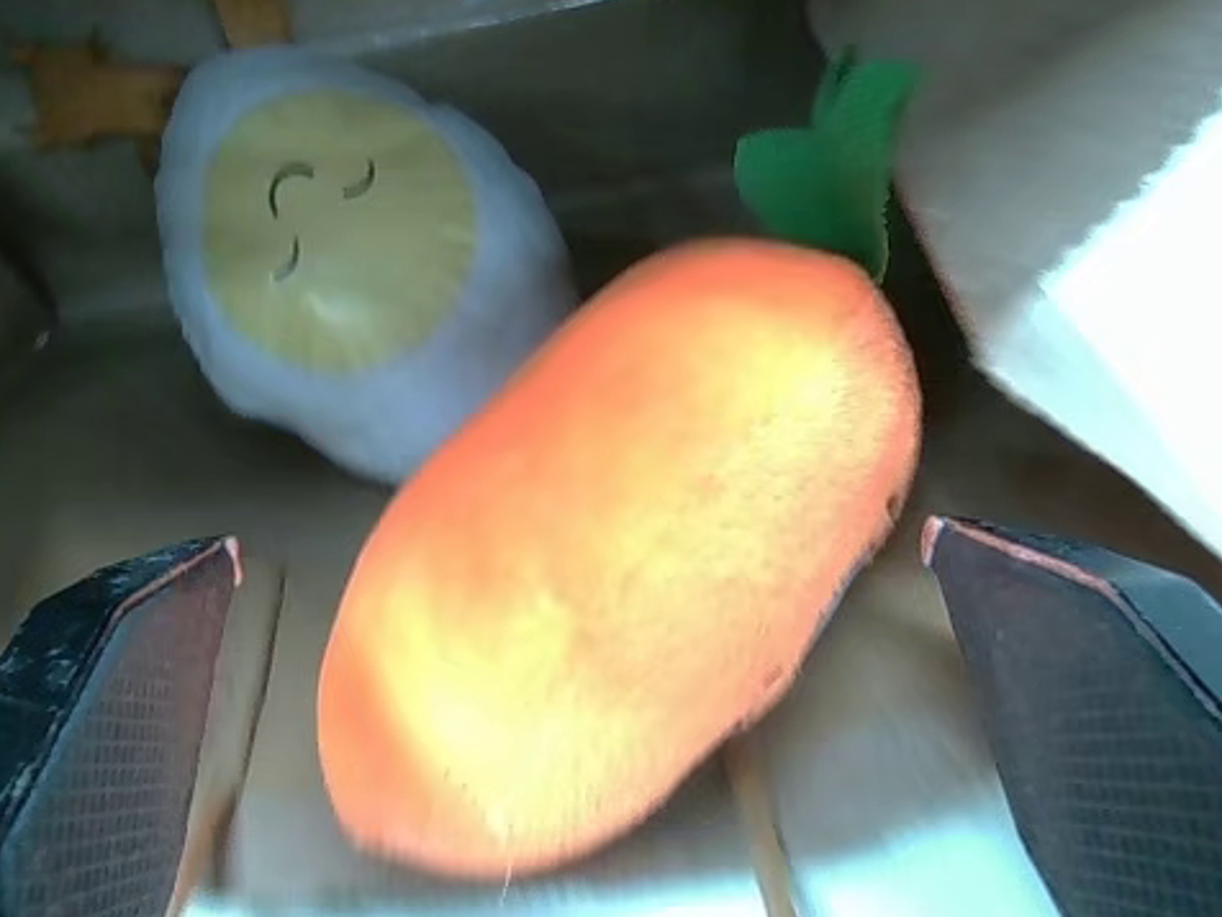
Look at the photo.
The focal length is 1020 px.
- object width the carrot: 0.049m
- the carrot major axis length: 0.086m
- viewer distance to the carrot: 0.105m
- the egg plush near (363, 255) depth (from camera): 0.158m
